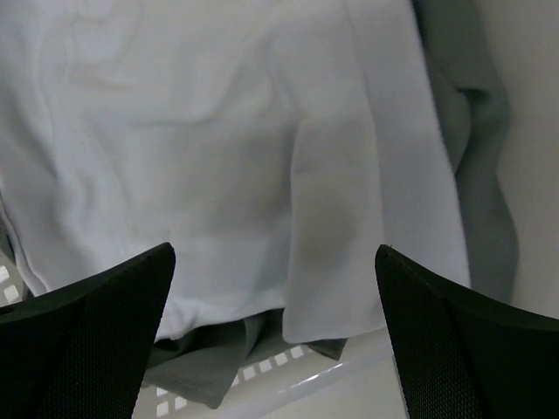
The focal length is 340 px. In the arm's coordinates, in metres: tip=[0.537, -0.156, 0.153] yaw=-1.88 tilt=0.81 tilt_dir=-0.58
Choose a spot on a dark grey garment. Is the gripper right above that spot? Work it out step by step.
Dark grey garment: at (468, 91)
Going straight down, the gripper lands at: (258, 235)
Gap right in the image ≈ 0.095 m
Gap up in the image ≈ 0.073 m
Image right, in the arm's axes = (cos(yaw), sin(yaw)) = (cos(-1.88), sin(-1.88)) = (-0.304, -0.953)
Image up, in the arm's axes = (-sin(yaw), cos(yaw)) = (0.953, -0.304)
Move = gap right × image right + gap up × image up = 0.095 × (-0.304, -0.953) + 0.073 × (0.953, -0.304) = (0.041, -0.113) m
New position = tip + move = (0.537, -0.156) + (0.041, -0.113) = (0.578, -0.269) m
Distance to move = √(0.041² + (-0.113)²) = 0.120 m
Lined up (within 0.02 m)? 0.120 ≥ 0.02, so no
